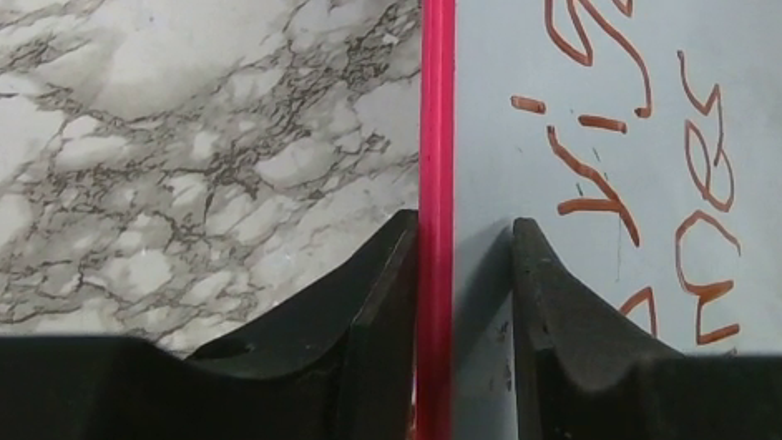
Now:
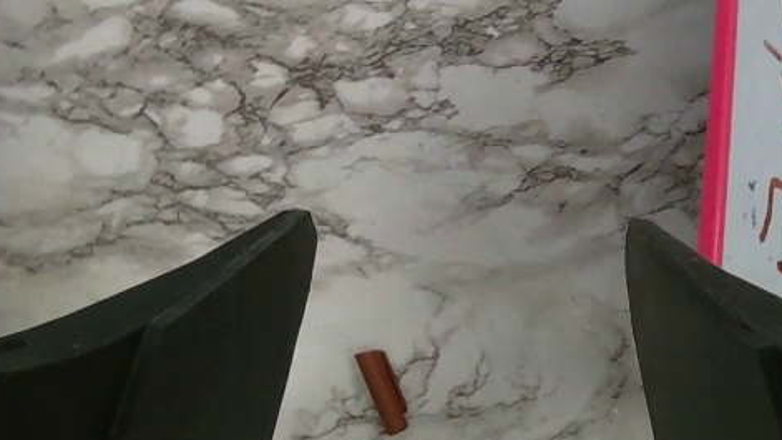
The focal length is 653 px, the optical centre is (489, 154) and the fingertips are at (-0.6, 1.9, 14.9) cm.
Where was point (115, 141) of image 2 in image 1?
[71, 322]
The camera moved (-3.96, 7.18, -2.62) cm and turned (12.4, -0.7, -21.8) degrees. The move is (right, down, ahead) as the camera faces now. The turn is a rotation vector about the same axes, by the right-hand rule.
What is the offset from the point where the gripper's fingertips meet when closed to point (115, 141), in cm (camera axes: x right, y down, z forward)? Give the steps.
Same point in image 1: (71, 322)
Lens distortion: small
Corrected for the turn = (71, 322) rotated by (-12.4, 0.7, 21.8) degrees = (-1, 297)
Parallax in y = 297 - 141 = 156 px
Pixels from centre = 297 - 154 = 143 px
Depth = (focal length × move down - pixels from centre × move ahead) / parallax = (653 × 7.18 - 143 × (-2.62)) / 156 = (4688.54 - (-374.66)) / 156 = 5063.2 / 156 = 32.5 cm
Right of the camera ≈ -18.9 cm
Down from the camera ≈ -0.6 cm
Offset = (right, down, depth) - fingertips = (-18.9, -0.6, 32.5) - (-0.6, 1.9, 14.9) = (-18.3, -2.5, 17.6) cm
Is that point where the fingertips would close? no
